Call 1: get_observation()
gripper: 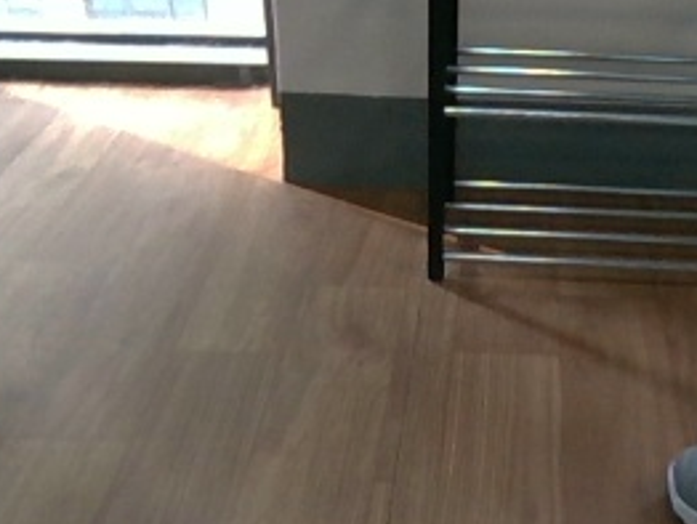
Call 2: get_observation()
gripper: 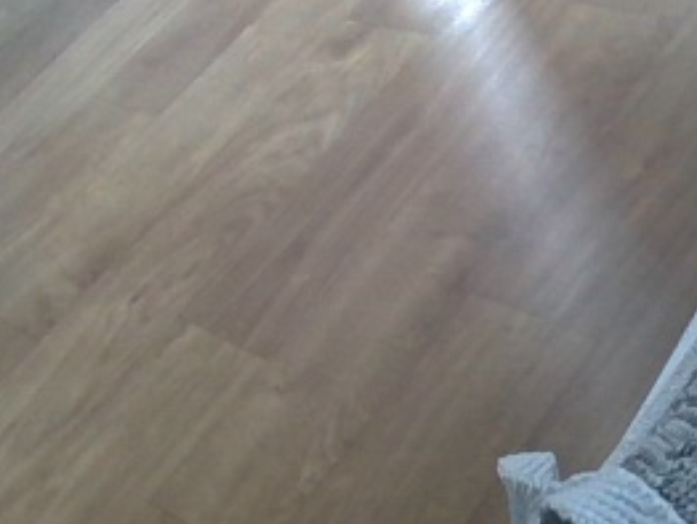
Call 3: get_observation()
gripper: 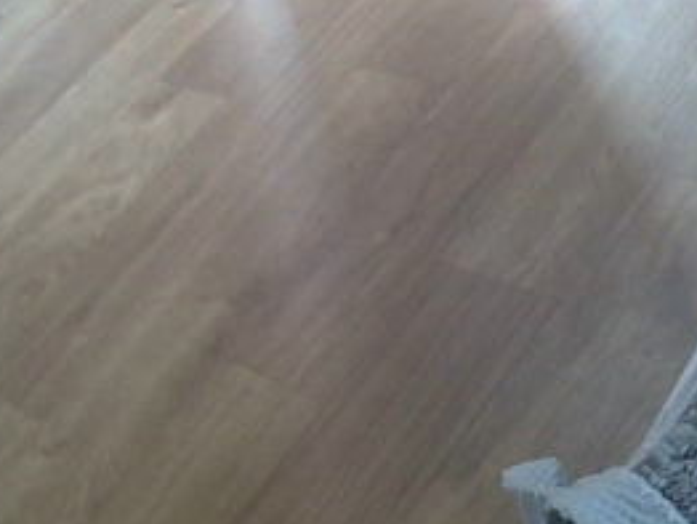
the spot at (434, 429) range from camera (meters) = 0.66
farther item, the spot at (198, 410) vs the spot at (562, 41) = spot at (562, 41)
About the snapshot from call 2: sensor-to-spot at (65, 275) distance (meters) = 0.91
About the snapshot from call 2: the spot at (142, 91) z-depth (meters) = 1.07
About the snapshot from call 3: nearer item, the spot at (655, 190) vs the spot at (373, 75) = spot at (655, 190)
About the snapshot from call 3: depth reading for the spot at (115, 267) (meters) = 0.90
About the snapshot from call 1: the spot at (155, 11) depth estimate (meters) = 1.88
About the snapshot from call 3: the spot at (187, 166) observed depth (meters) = 0.96
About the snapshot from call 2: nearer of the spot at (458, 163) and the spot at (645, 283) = spot at (645, 283)
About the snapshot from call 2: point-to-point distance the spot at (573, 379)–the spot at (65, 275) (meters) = 0.47
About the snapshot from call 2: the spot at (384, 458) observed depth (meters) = 0.66
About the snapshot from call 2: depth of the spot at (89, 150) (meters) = 1.03
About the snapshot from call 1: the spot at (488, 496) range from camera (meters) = 0.82
